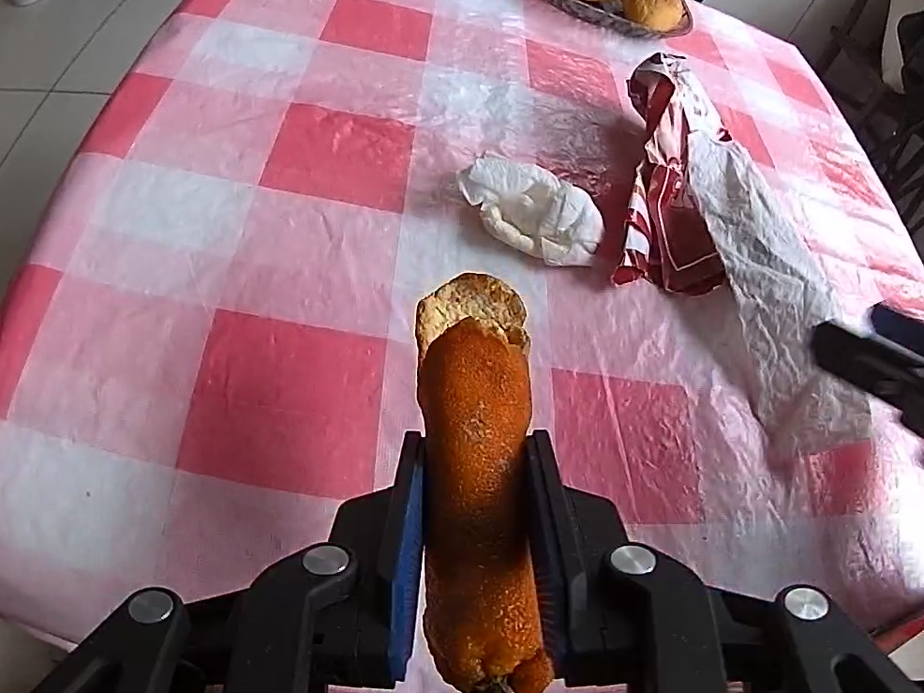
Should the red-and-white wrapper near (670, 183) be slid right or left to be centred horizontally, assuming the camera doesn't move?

left

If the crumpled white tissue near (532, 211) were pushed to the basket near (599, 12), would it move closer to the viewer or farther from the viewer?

farther

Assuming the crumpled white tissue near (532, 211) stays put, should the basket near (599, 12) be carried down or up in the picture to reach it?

down

